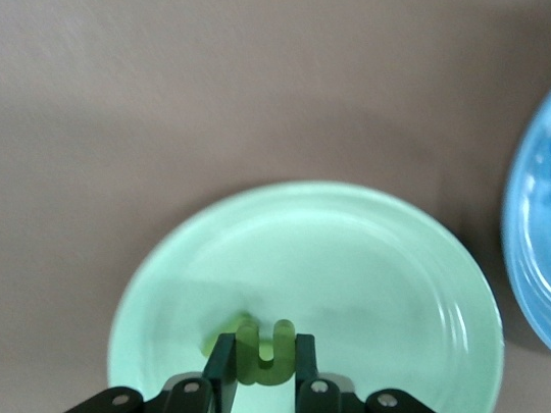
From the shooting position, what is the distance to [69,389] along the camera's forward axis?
222 millimetres

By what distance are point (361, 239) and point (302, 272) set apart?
0.04 meters

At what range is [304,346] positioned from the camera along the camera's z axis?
0.15 meters

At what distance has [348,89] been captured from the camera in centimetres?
19.5

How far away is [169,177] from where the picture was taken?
7.93 inches

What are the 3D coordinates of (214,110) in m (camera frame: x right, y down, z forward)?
(-0.029, -0.047, 0.196)

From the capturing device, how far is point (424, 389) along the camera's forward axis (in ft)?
0.71

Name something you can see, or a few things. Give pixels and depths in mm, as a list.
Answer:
- round pale green plate (389, 270): 205 mm
- upright green foam letter (284, 359): 148 mm

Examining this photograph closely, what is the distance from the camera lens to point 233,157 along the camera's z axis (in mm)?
200

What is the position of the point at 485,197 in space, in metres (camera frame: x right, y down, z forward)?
(0.112, -0.005, 0.207)

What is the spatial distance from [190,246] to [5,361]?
131mm

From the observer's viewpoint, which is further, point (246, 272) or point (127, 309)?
point (246, 272)

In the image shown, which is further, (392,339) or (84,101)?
(392,339)

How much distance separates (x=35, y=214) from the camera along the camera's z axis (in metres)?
0.20

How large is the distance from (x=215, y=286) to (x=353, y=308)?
7.5cm

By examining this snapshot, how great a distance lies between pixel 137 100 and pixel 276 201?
8.3 cm

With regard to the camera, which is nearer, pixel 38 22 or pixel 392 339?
pixel 38 22

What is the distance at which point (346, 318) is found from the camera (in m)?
0.21
